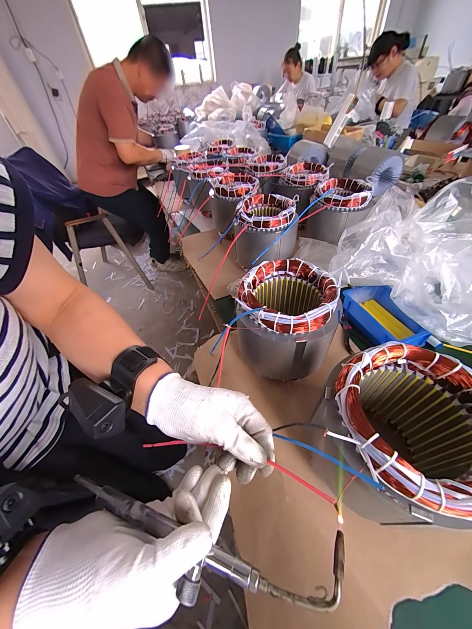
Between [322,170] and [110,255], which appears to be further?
[110,255]

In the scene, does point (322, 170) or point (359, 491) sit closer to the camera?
point (359, 491)

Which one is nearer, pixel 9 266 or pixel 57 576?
pixel 57 576

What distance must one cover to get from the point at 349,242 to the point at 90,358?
56.8cm

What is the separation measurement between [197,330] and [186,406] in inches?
53.67

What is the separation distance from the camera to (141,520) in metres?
0.177

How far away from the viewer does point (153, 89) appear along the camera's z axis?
1239 millimetres

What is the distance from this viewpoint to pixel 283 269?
0.377 metres

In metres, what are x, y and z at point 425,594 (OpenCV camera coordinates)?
(0.188, 0.277, 0.226)

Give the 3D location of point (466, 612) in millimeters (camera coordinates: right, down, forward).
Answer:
(226, 292, 224)

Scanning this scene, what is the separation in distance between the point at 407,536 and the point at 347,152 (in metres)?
1.238

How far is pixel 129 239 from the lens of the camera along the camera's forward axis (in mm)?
1639

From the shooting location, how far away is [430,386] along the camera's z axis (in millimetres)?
246

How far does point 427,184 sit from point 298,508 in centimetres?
106.8

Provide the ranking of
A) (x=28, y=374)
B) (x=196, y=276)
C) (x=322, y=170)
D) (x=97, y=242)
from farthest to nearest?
(x=97, y=242)
(x=322, y=170)
(x=196, y=276)
(x=28, y=374)

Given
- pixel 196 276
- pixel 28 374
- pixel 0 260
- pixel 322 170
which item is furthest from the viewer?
pixel 322 170

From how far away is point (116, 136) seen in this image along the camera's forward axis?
1.199 metres

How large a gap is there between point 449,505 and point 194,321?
4.958 ft

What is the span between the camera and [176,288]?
1.909 meters

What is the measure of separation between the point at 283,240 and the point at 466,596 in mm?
611

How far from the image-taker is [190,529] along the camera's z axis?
156 millimetres

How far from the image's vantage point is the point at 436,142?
1.207 meters

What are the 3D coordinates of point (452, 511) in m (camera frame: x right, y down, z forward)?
(0.154, 0.141, 0.163)
